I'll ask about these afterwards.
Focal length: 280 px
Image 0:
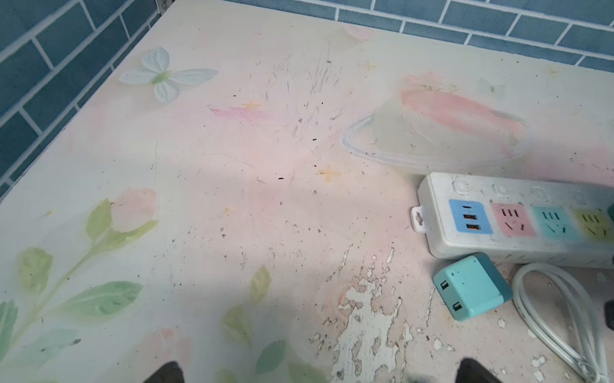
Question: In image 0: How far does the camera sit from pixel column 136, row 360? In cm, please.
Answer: 19.7cm

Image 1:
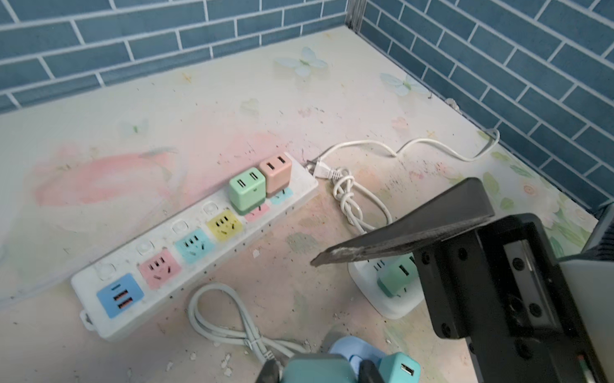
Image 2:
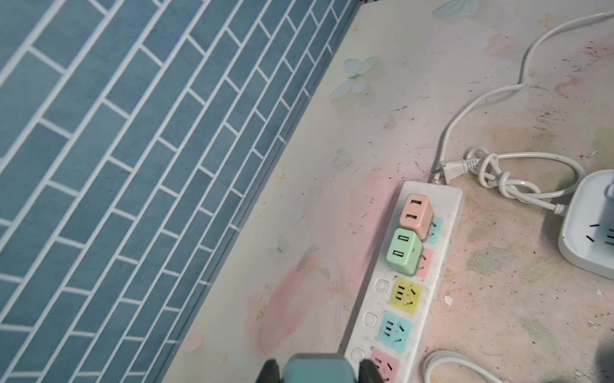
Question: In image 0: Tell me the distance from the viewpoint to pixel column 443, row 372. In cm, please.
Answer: 20.3cm

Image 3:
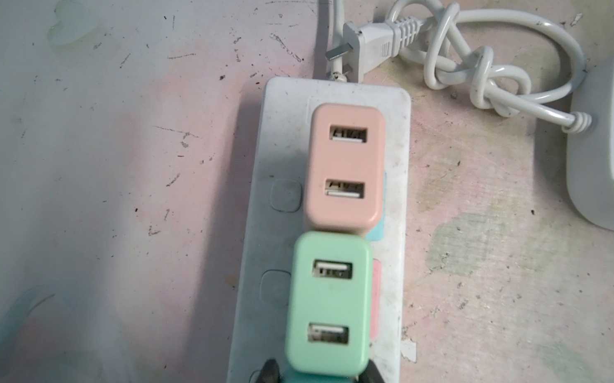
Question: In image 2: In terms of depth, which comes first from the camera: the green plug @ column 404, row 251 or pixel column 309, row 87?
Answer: the green plug @ column 404, row 251

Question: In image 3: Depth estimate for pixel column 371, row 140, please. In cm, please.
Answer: 9.3cm

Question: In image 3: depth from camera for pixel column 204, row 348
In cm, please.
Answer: 15.3cm

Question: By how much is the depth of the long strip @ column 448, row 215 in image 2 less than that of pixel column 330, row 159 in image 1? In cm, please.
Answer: 14.0cm

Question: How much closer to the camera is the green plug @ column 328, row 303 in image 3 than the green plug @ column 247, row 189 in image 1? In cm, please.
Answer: 25.5cm

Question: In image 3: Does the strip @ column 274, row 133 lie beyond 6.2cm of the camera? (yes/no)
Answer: yes

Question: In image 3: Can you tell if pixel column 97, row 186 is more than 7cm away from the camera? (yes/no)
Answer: yes

